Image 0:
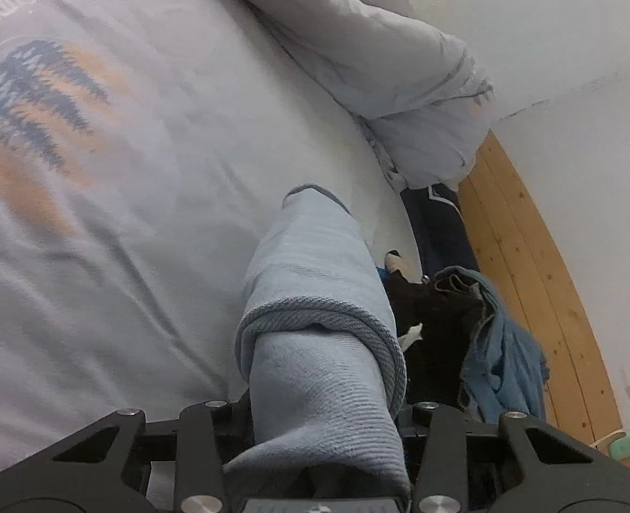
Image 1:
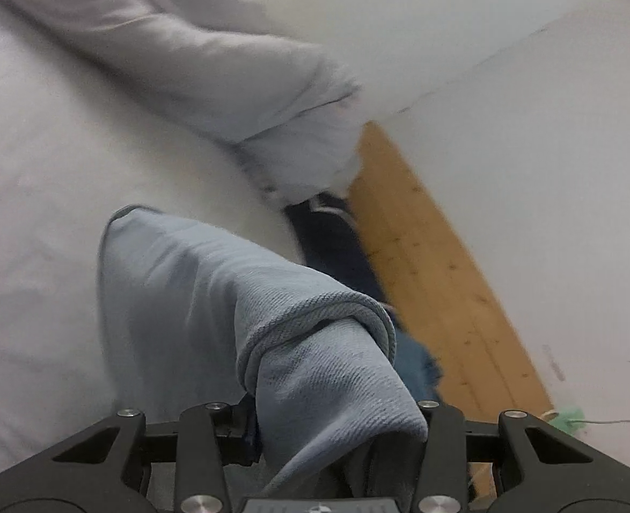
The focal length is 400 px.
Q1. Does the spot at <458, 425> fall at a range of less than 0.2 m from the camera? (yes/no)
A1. Yes

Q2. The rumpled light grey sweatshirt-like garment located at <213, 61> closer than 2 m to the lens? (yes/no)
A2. Yes

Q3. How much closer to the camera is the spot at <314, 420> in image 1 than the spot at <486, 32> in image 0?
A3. 1.110 m

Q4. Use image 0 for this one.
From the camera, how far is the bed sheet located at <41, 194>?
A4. 0.164 m

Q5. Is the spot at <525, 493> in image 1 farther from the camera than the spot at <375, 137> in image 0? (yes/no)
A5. No

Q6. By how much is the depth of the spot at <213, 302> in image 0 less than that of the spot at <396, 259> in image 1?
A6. 0.981 m

